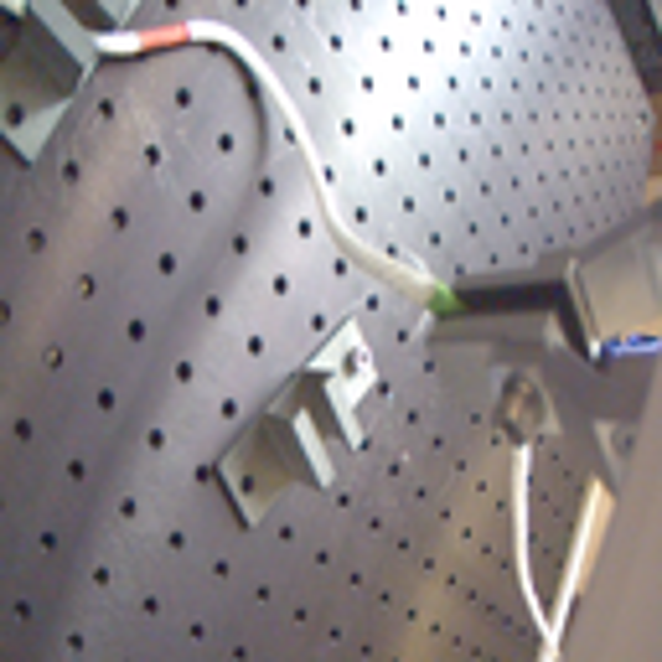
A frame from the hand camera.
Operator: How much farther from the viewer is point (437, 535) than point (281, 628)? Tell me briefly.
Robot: The additional distance from the camera to point (437, 535), beyond point (281, 628), is 0.062 meters.
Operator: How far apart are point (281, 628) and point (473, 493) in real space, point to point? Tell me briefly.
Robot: The direct distance between point (281, 628) and point (473, 493) works out to 0.144 meters.
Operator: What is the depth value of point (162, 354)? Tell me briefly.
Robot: Looking through the camera, point (162, 354) is about 0.219 meters away.
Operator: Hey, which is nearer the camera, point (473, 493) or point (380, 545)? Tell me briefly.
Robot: Between point (473, 493) and point (380, 545), the one closer to the camera is point (380, 545).
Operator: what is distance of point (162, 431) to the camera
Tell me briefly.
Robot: The z-distance from the camera to point (162, 431) is 0.219 meters.
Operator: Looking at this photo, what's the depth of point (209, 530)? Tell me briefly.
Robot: Seen from the camera, point (209, 530) lies at a depth of 0.232 meters.
